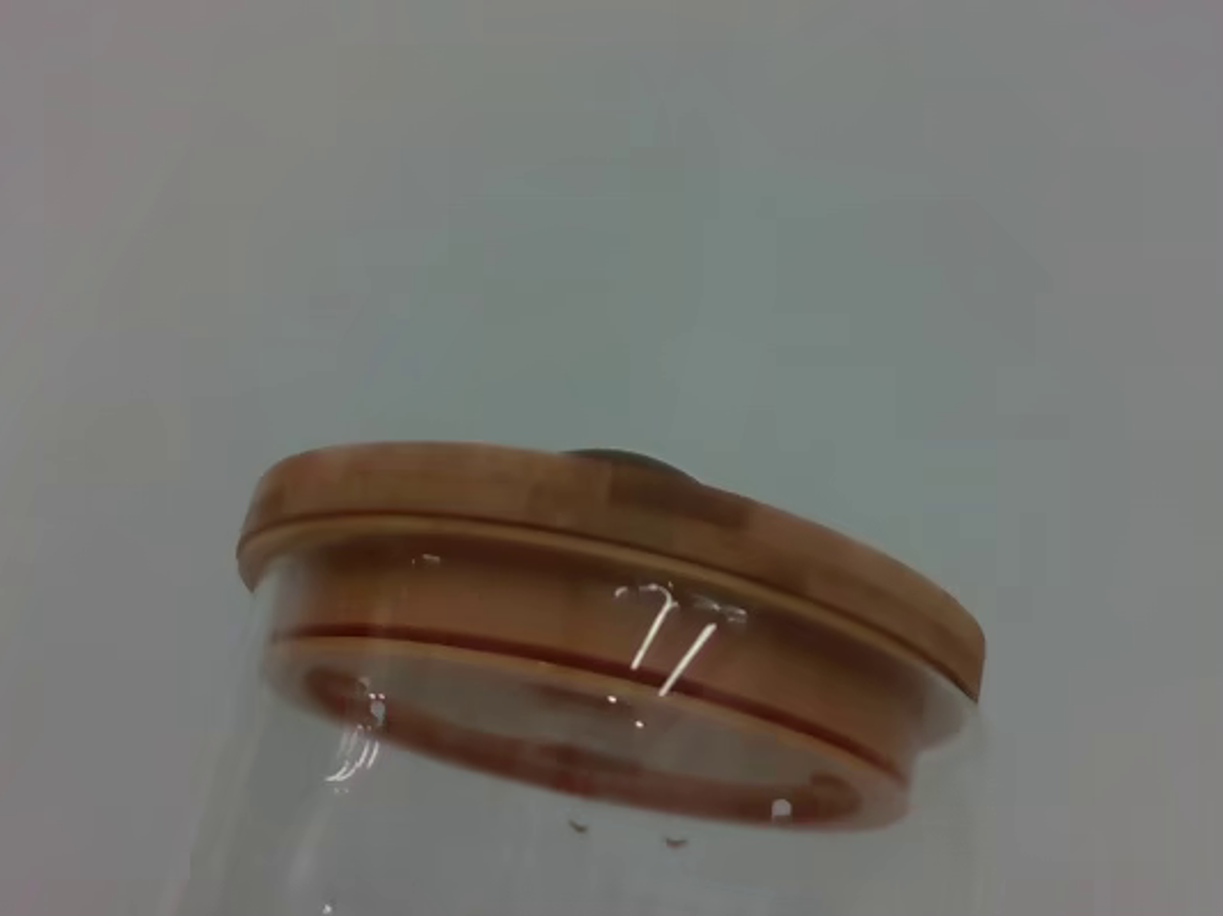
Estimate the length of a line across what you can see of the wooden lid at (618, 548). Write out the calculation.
Physical size ≈ 13.5 cm
Edge pixels: (256, 493), (955, 600)
Size in the image = √((955 - 256)² + (600 - 493)²) = 707 px
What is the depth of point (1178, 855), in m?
0.37
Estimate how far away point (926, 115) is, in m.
0.46
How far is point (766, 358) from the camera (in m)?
0.45
